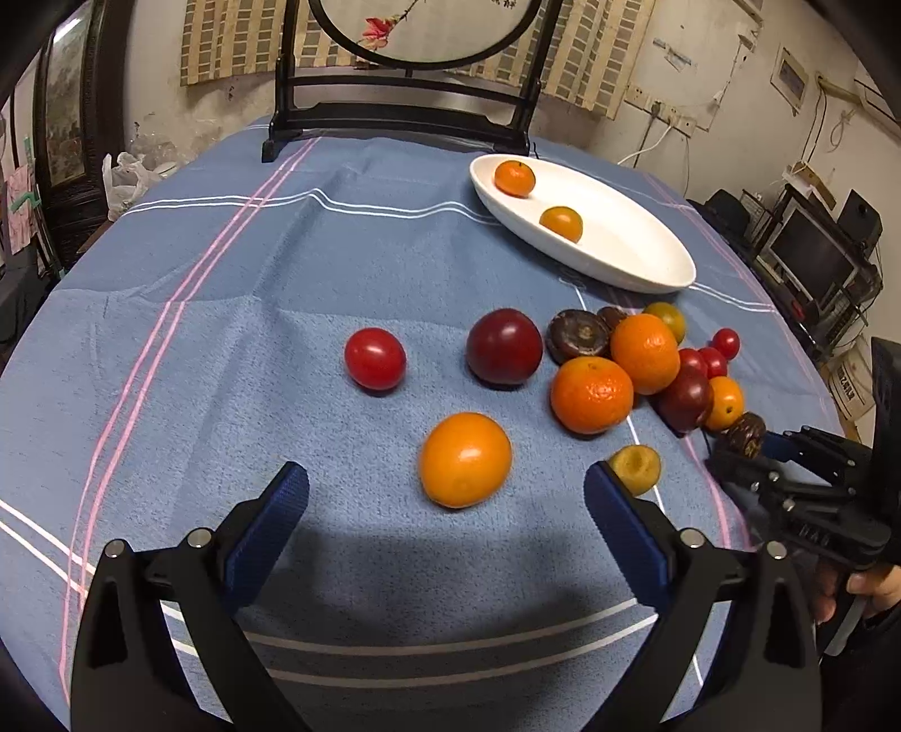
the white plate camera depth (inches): 12.3
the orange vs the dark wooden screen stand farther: dark wooden screen stand
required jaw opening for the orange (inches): 1.5
